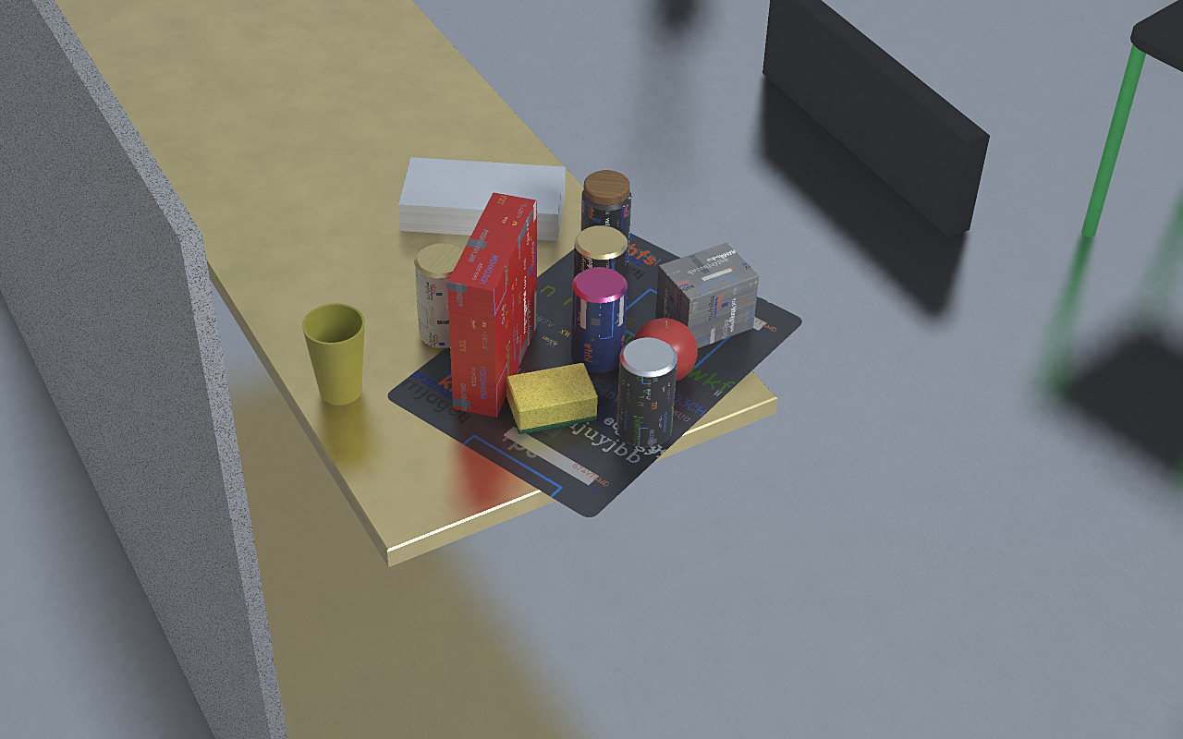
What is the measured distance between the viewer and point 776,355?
310.7cm

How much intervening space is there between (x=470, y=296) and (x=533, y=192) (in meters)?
0.409

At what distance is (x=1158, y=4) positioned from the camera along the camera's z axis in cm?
404.1

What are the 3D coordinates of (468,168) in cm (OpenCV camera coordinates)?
(-16.9, -27.5, 234.3)

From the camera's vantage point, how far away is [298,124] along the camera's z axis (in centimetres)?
249.2

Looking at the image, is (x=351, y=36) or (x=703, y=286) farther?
(x=351, y=36)

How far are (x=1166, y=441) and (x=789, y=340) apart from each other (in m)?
0.680

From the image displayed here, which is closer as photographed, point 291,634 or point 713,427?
point 713,427

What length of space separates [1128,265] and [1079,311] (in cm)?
18.7

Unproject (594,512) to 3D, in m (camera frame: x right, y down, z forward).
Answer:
(0.004, 0.162, 1.944)

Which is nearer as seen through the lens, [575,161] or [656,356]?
[656,356]

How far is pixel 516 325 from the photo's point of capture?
6.760 feet

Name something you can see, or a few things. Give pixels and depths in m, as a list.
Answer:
- box (493,303): 1.931 m

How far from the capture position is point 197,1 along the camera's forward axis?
8.977 ft

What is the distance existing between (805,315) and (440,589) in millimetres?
925

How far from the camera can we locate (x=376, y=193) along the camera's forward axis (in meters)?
2.374

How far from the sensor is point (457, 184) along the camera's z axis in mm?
2316

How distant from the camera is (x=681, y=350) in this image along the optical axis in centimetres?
205.6
